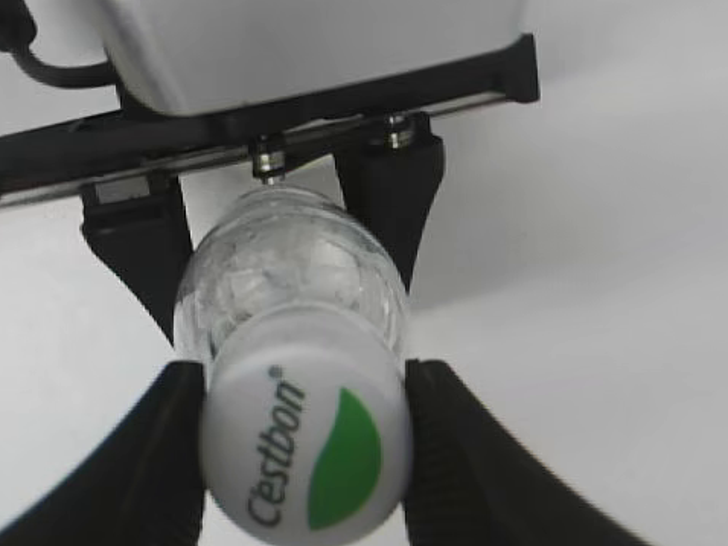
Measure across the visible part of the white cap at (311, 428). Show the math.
True size ~ 2.8 cm
Opposite edges: (201, 428), (410, 428)
Size in pixels = 410 - 201 = 209 px
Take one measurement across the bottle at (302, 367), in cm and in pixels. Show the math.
True size ~ 2.8 cm
Opposite edges: (207, 371), (400, 364)
Size in pixels = sqrt((400 - 207)**2 + (371 - 364)**2) = 193 px
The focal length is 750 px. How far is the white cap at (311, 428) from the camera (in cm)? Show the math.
Distance from the camera = focal length * true size / size in pixels = 750 * 2.8 / 209 = 10.0 cm
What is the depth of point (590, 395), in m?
0.29
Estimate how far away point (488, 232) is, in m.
0.28
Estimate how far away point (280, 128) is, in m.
0.17
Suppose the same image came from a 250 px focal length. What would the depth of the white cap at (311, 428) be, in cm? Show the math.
Distance from the camera = focal length * true size / size in pixels = 250 * 2.8 / 209 = 3.3 cm
